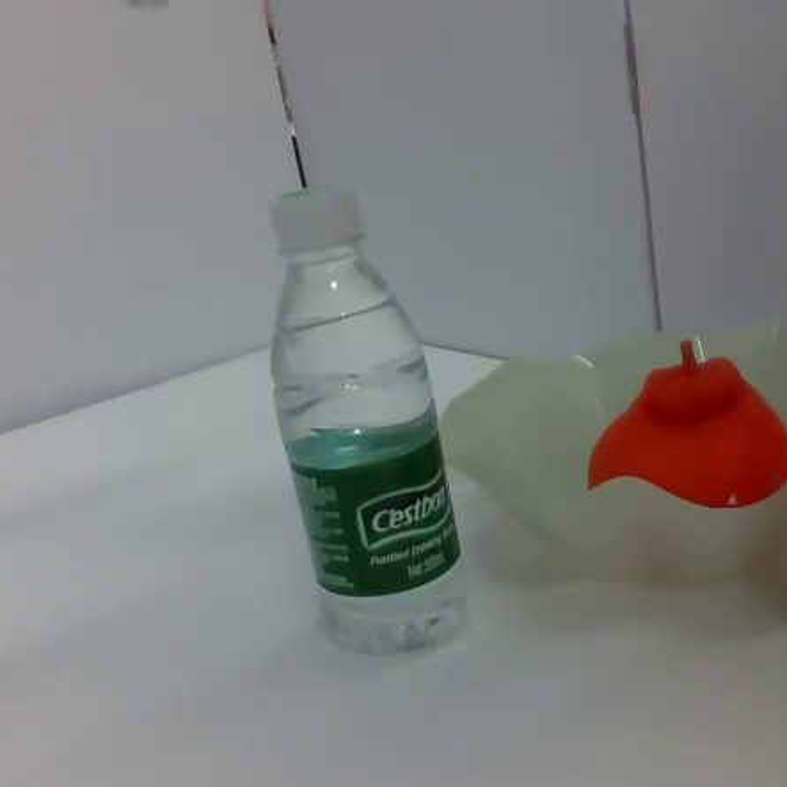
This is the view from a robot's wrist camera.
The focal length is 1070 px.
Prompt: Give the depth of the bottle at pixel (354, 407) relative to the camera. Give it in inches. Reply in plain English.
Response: The camera is separated from the bottle at pixel (354, 407) by 15.4 inches.

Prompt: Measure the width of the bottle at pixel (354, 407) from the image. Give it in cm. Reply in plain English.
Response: A grasp on the bottle at pixel (354, 407) requires a jaw opening of about 5.9 centimeters.

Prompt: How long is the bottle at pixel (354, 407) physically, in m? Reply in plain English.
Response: Measured along its longest side, the bottle at pixel (354, 407) is about 0.180 meters.

